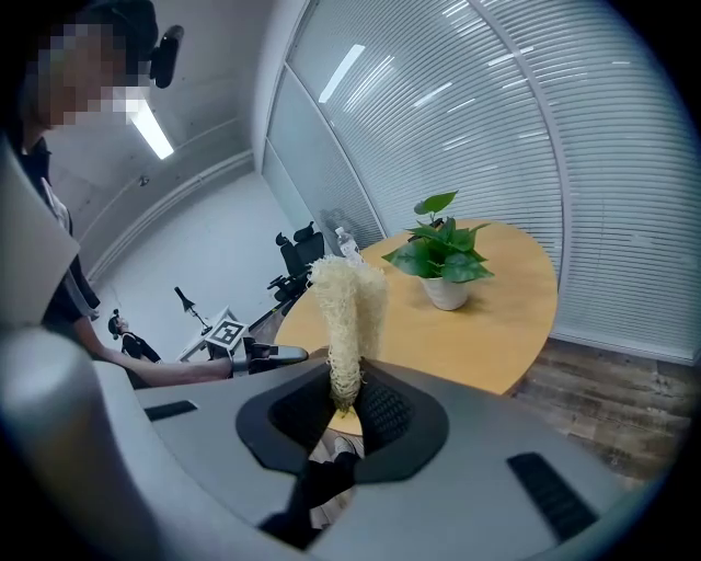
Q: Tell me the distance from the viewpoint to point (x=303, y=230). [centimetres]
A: 196
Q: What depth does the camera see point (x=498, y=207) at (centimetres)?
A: 55
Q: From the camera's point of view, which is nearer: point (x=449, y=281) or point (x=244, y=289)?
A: point (x=449, y=281)
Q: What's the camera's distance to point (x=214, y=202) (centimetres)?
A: 254
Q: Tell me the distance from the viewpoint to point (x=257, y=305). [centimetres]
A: 313
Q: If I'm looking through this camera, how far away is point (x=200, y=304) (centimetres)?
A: 259
